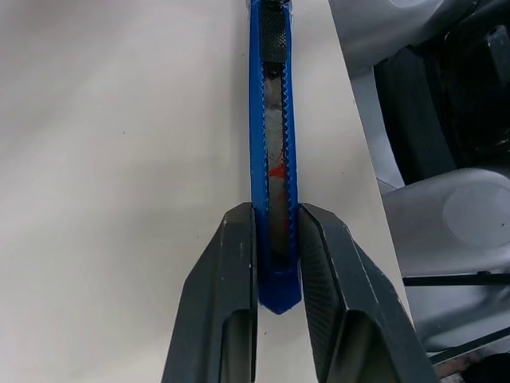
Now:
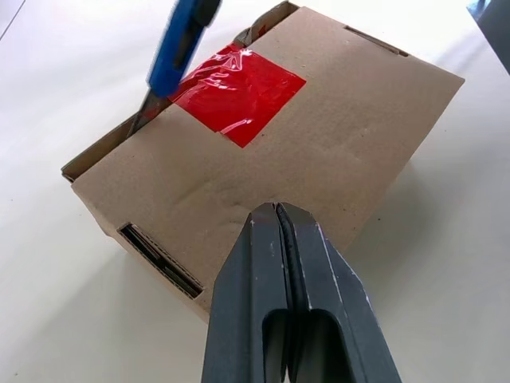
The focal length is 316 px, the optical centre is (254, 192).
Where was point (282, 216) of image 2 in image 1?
on the gripper
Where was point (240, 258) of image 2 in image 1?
on the gripper
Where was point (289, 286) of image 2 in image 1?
on the gripper
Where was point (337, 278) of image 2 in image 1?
on the gripper
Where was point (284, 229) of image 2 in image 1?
on the gripper
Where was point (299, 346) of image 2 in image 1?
on the gripper
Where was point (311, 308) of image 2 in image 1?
on the gripper
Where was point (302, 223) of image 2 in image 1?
on the gripper
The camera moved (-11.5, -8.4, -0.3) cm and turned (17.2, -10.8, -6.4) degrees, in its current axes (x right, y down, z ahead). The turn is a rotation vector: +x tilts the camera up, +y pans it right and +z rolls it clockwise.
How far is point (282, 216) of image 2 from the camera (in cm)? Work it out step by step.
In image 1: it moves with the camera, so can't triangulate
Depth ≈ 9.3 cm
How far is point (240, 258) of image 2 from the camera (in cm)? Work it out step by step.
In image 1: it moves with the camera, so can't triangulate
Depth ≈ 7.0 cm
